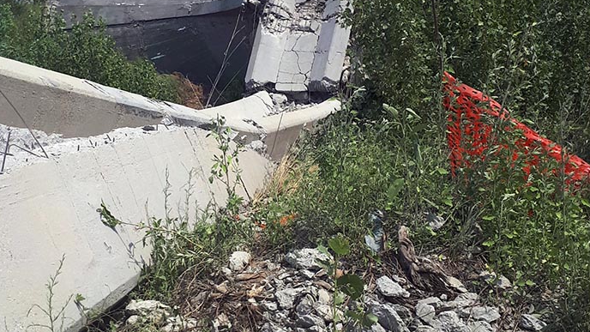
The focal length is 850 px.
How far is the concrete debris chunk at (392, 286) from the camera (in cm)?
390.4
